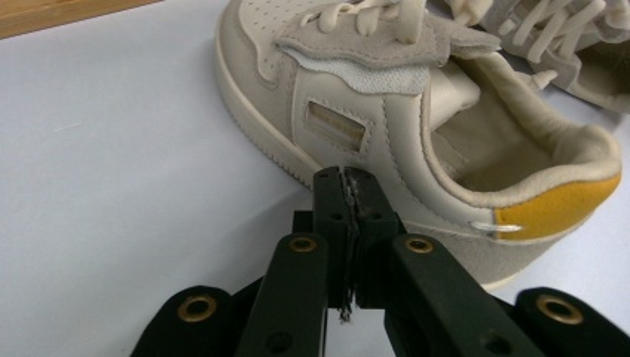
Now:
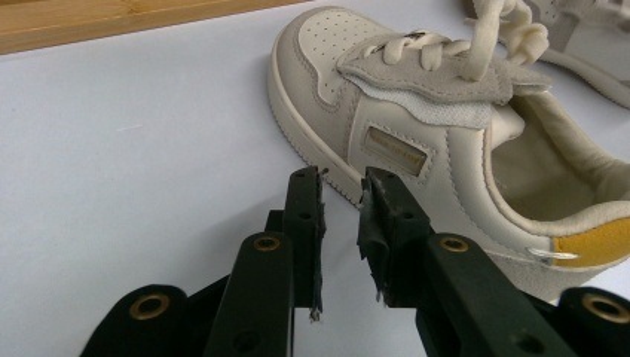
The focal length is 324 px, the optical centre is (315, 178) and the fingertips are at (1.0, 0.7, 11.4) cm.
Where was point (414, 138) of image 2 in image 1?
[352, 110]
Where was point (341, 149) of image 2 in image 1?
[285, 128]
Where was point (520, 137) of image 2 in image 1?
[477, 106]
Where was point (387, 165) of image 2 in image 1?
[329, 142]
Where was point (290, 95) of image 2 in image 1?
[233, 76]
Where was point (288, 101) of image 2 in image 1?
[232, 82]
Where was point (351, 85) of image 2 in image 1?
[288, 58]
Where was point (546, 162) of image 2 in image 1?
[503, 131]
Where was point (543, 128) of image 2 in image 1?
[497, 94]
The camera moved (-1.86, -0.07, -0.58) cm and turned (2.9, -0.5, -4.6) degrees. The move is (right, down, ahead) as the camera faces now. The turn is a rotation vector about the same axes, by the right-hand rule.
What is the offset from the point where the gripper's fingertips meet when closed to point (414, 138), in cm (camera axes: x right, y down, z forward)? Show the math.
Match in image 1: (352, 110)
Lens distortion: small
Without the rotation = (352, 110) rotated by (-2.9, 0.5, 4.6) degrees = (359, 130)
Disparity in x = 359 − 414 = -55 px
Pixels from centre = 359 − 315 = 44 px
Depth = (focal length × move right − pixels from centre × move ahead) ÷ disparity = (324 × (-1.86) − 44 × (-0.58)) ÷ (-55) = (-602.64 − (-25.52)) ÷ (-55) = -577.12 ÷ (-55) = 10.5 cm
Right of the camera = (x − centre x) × depth ÷ focal length = (414 − 315) × 10.5 ÷ 324 = 3.2 cm
Down from the camera = (y − centre y) × depth ÷ focal length = (138 − 178) × 10.5 ÷ 324 = -1.3 cm
From the fingertips = (right, down, depth) − fingertips = (3.2, -1.3, 10.5) − (1.0, 0.7, 11.4) = (2.2, -2.0, -0.9) cm
Would closing now pinch that exact spot? no
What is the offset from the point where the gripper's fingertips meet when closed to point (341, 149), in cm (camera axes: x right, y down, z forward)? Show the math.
Match in image 1: (285, 128)
Lens distortion: small
Without the rotation = (285, 128) rotated by (-2.9, 0.5, 4.6) degrees = (291, 143)
Disparity in x = 291 − 341 = -50 px
Pixels from centre = 291 − 315 = -24 px
Depth = (focal length × move right − pixels from centre × move ahead) ÷ disparity = (324 × (-1.86) − (-24) × (-0.58)) ÷ (-50) = (-602.64 − 13.92) ÷ (-50) = -616.56 ÷ (-50) = 12.3 cm
Right of the camera = (x − centre x) × depth ÷ focal length = (341 − 315) × 12.3 ÷ 324 = 1.0 cm
Down from the camera = (y − centre y) × depth ÷ focal length = (149 − 178) × 12.3 ÷ 324 = -1.1 cm
From the fingertips = (right, down, depth) − fingertips = (1.0, -1.1, 12.3) − (1.0, 0.7, 11.4) = (0.0, -1.8, 0.9) cm
Would closing now pinch that exact spot? maybe
